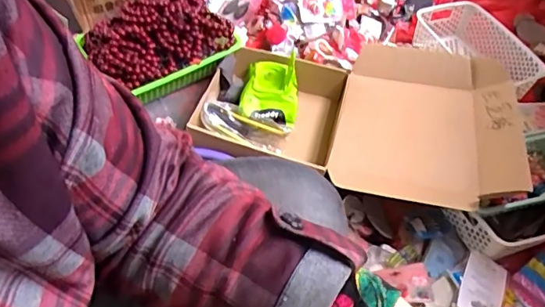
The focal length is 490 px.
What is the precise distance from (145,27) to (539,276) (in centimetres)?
91.3

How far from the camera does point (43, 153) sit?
0.728ft

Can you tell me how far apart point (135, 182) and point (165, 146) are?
0.035 meters

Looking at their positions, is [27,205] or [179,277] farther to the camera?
[179,277]

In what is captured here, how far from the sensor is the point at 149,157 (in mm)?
317

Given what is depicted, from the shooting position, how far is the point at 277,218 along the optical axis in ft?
1.077

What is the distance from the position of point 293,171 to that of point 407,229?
0.584 m

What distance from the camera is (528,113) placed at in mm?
1085

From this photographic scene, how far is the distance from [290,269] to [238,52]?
89.9 centimetres

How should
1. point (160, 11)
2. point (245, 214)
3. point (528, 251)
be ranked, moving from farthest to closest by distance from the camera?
1. point (160, 11)
2. point (528, 251)
3. point (245, 214)

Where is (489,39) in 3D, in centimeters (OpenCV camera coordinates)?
(54.4, -28.5, 123.2)

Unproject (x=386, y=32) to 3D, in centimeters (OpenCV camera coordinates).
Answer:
(30.0, -31.8, 129.4)

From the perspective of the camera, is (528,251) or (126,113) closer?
(126,113)

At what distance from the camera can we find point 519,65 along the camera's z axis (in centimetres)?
121.2

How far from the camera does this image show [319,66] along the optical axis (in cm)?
113.4

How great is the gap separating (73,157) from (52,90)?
39mm

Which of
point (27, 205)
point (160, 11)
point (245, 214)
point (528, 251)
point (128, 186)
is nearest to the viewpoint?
point (27, 205)

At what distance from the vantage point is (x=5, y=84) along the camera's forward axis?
0.195 m

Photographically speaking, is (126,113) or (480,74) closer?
(126,113)

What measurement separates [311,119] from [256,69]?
0.207m

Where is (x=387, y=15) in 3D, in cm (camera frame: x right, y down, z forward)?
(31.5, -37.9, 135.0)

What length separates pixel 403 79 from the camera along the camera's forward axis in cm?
112.8

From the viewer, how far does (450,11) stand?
49.67 inches
